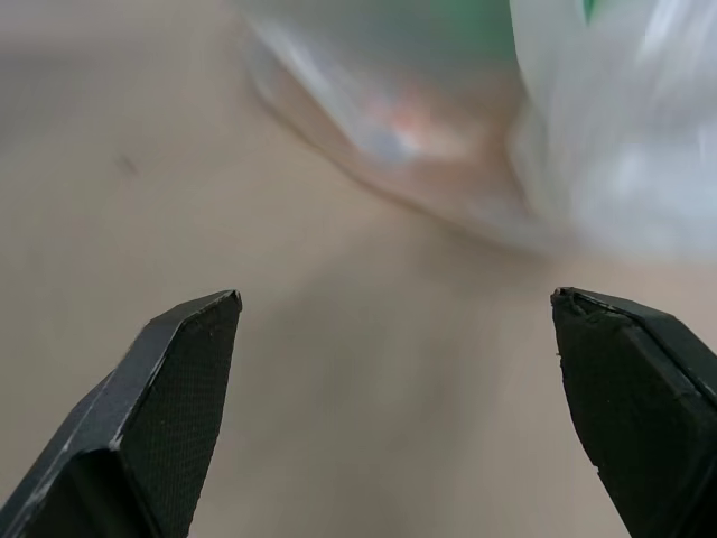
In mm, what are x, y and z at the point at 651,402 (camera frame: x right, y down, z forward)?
(44, 20, 65)

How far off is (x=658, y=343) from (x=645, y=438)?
0.015 m

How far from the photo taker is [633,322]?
0.074 m

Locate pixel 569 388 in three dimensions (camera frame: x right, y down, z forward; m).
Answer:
(0.044, 0.024, 0.089)

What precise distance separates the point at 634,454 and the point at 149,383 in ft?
0.243

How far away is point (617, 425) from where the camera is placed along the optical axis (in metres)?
0.072

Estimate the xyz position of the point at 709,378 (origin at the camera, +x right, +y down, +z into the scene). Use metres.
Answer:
(0.050, 0.015, 0.062)

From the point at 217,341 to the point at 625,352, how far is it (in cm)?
7.3

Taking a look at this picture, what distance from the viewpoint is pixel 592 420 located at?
0.261 feet

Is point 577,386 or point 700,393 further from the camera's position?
point 577,386

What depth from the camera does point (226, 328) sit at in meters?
0.093

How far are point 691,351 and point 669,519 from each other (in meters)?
0.024

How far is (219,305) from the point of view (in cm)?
8.9

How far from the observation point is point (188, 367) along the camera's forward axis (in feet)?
0.240

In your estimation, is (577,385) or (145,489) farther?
(577,385)

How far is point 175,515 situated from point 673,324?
0.085 meters

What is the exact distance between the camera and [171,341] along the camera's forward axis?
0.070m

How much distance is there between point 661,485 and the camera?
63 millimetres

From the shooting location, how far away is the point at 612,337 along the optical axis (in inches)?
2.98

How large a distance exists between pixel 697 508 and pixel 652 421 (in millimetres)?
11
